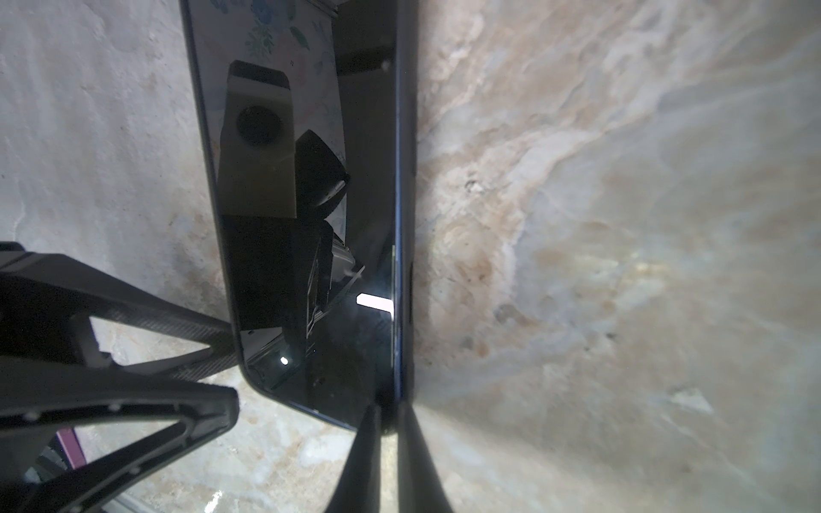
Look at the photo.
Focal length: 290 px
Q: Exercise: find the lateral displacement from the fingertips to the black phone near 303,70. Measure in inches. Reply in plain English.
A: The left/right gap between the gripper fingers and the black phone near 303,70 measures 0.9 inches left.
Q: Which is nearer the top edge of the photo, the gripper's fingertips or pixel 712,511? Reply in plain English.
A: The gripper's fingertips are nearer the top of the photo than pixel 712,511.
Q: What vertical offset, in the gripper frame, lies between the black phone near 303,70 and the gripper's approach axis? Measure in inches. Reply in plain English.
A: Relative to where the jaws point in the wrist view, the black phone near 303,70 is 3.7 inches up.
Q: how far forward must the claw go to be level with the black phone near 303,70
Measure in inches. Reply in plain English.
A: Moving straight along its axis, the tool tip reaches the level of the black phone near 303,70 after 1.3 inches.
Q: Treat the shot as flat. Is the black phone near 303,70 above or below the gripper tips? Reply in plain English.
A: The black phone near 303,70 appears above the gripper tips in the shot.
